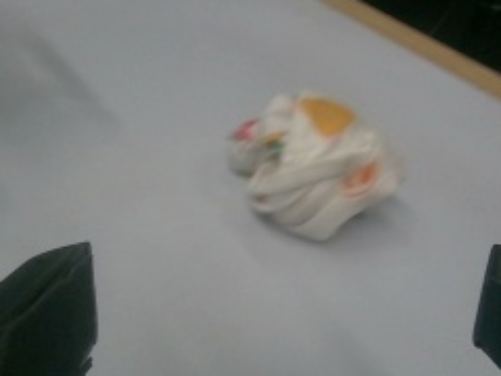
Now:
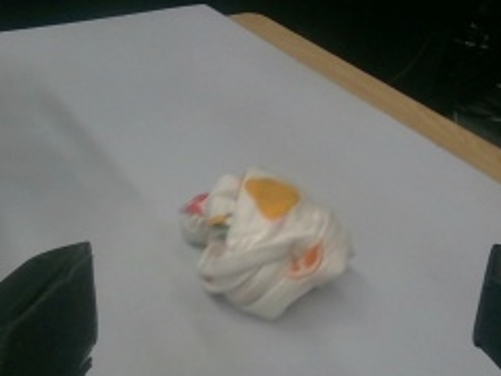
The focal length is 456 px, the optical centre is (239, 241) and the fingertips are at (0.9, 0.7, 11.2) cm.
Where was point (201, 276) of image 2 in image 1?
[252, 197]
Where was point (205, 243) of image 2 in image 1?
[253, 168]
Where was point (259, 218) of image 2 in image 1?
[315, 135]
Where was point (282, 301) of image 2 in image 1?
[334, 221]
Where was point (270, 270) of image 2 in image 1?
[324, 187]
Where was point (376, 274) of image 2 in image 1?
[425, 203]
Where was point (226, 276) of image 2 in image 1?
[281, 193]
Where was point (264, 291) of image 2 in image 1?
[316, 210]
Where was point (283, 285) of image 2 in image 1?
[337, 203]
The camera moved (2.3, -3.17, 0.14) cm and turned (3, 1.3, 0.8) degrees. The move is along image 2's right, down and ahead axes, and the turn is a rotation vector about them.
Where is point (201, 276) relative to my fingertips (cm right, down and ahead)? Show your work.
In image 1: (252, 197)
Lens distortion: small
With the camera's turn undone = (252, 197) rotated by (-3, -1.3, -0.8) degrees = (241, 221)
Shift in y = 221 - 276 = -55 px
Pixels from centre = 221 - 241 = -20 px
Depth = (focal length * move down - pixels from centre * move ahead) / shift = (456 * (-3.17) - (-20) * 0.14) / (-55) = (-1445.52 - (-2.8)) / (-55) = -1442.72 / (-55) = 26.2 cm
Right of the camera = (x - centre x) * depth / focal length = (201 - 239) * 26.2 / 456 = -2.2 cm
Down from the camera = (y - centre y) * depth / focal length = (276 - 241) * 26.2 / 456 = 2.0 cm
Offset = (right, down, depth) - fingertips = (-2.2, 2.0, 26.2) - (0.9, 0.7, 11.2) = (-3.1, 1.3, 15.0) cm
Is that point where the fingertips would close? no
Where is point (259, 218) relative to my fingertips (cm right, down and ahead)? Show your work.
In image 1: (315, 135)
Lens distortion: small
With the camera's turn undone = (315, 135) rotated by (-3, -1.3, -0.8) degrees = (302, 159)
Shift in y = 159 - 218 = -59 px
Pixels from centre = 159 - 241 = -82 px
Depth = (focal length * move down - pixels from centre * move ahead) / shift = (456 * (-3.17) - (-82) * 0.14) / (-59) = (-1445.52 - (-11.48)) / (-59) = -1434.04 / (-59) = 24.3 cm
Right of the camera = (x - centre x) * depth / focal length = (259 - 239) * 24.3 / 456 = 1.1 cm
Down from the camera = (y - centre y) * depth / focal length = (218 - 241) * 24.3 / 456 = -1.2 cm
Offset = (right, down, depth) - fingertips = (1.1, -1.2, 24.3) - (0.9, 0.7, 11.2) = (0.2, -1.9, 13.1) cm
Is that point where the fingertips would close? no
